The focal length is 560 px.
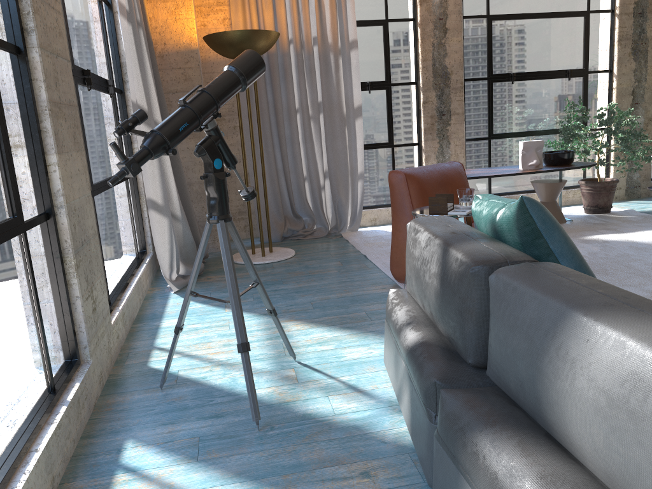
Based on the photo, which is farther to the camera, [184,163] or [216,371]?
[184,163]

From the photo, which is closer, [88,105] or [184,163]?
[88,105]

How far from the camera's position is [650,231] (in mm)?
4741

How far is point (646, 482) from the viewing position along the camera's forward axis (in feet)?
3.05

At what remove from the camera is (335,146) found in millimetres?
5477

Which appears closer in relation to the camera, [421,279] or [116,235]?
[421,279]

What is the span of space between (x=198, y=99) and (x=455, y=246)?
3.55ft

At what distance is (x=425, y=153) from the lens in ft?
19.5

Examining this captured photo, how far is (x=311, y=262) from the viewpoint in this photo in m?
4.59

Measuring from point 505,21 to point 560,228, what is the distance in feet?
16.0

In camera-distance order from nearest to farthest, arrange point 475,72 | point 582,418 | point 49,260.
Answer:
point 582,418 → point 49,260 → point 475,72

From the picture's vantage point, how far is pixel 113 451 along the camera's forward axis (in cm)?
201

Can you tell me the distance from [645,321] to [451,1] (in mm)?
5356

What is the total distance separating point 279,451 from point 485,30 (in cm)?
526

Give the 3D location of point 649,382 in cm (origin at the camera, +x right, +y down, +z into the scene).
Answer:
(54, 23, 93)

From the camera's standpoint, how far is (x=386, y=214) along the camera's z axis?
237 inches

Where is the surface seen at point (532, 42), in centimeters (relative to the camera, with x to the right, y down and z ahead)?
(220, -215, 601)

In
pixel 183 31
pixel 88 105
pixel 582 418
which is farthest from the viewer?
pixel 183 31

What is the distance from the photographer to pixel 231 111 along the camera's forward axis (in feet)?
18.2

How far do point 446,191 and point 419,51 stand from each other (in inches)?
98.6

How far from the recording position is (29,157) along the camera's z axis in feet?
6.94

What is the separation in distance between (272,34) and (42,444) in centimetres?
350

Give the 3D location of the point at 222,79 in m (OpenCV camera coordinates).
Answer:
(-0.40, -0.63, 2.18)
